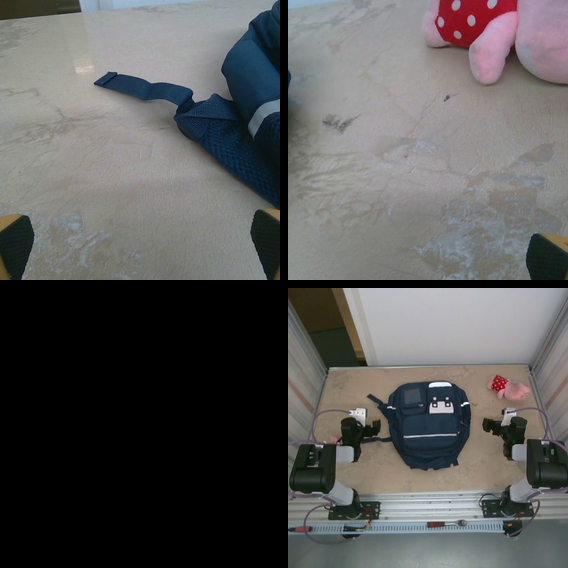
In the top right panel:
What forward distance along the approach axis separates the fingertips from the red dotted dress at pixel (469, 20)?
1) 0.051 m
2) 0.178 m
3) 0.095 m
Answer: 2
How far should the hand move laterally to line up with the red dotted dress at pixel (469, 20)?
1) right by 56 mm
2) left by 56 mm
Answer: 1
